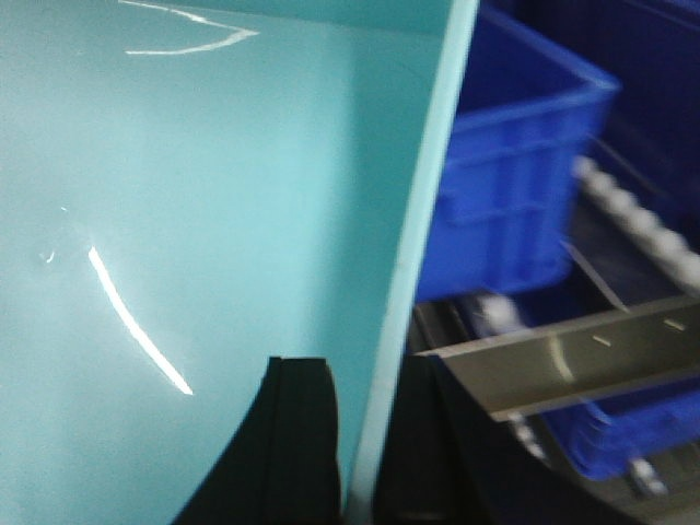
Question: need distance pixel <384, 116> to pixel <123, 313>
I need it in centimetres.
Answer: It comes to 12.4 centimeters.

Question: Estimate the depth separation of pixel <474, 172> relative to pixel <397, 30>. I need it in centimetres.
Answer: It's 16.6 centimeters deeper.

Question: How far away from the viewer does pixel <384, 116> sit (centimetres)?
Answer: It's roughly 21.6 centimeters from the lens.

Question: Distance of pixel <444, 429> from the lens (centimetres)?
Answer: Pixel <444, 429> sits about 8.8 centimeters away.

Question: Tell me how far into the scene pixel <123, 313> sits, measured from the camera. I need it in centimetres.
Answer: Roughly 19.9 centimeters from the viewpoint.

